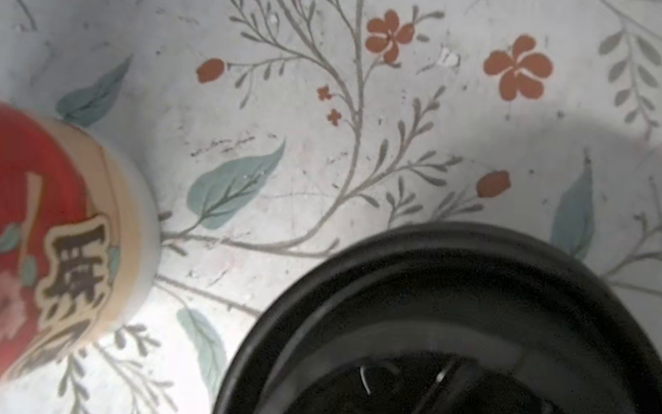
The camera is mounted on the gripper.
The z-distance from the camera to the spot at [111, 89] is 16.9 cm.
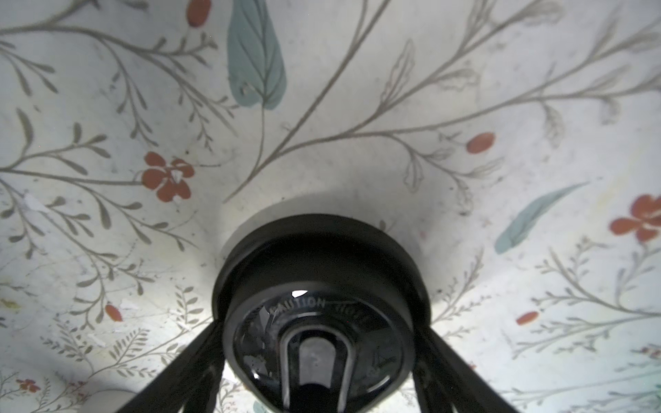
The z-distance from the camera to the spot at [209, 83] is 7.0 cm.
